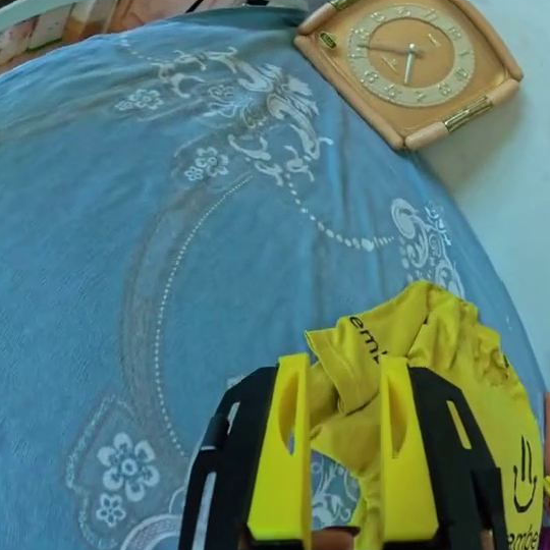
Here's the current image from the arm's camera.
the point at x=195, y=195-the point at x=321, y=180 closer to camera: point at x=195, y=195
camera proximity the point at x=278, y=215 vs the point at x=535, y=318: point at x=278, y=215
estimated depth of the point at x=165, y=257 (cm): 34
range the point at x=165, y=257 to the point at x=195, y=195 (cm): 11
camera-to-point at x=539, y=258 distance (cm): 88
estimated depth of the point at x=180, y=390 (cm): 28
